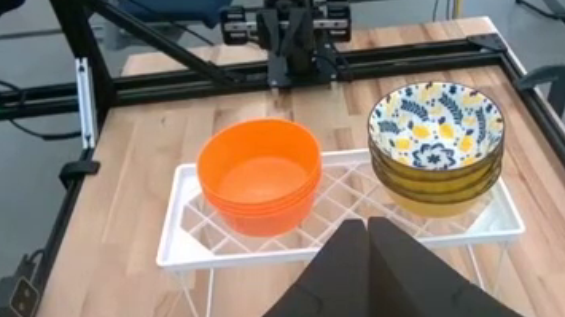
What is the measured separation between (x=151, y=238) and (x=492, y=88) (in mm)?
606

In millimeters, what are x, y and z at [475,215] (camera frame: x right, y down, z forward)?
(185, 55, 483)

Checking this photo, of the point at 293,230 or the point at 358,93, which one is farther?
the point at 358,93

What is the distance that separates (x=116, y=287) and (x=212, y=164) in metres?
0.259

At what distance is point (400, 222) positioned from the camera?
503mm

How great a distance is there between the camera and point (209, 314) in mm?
621

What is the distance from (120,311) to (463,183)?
1.443ft

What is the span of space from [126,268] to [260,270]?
177mm

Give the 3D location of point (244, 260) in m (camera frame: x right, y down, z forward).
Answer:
(-0.035, 0.095, 0.487)

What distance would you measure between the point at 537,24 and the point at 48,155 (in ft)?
7.994

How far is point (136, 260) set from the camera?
2.284 feet

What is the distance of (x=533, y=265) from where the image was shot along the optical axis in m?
0.608

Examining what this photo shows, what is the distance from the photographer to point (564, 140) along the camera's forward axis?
0.739 meters

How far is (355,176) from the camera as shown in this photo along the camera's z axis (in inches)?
22.19

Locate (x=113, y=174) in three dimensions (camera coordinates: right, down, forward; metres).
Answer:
(-0.261, 0.025, 0.826)

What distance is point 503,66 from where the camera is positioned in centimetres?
90.2

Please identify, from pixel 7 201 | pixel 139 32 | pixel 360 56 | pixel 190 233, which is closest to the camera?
pixel 190 233

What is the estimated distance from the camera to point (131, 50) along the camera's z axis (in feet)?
3.662

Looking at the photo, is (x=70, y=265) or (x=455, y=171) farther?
(x=70, y=265)

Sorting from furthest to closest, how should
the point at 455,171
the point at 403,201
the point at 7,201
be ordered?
the point at 7,201
the point at 403,201
the point at 455,171

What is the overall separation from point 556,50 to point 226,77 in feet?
6.819

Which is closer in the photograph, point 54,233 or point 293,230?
point 293,230

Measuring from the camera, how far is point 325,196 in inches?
21.35
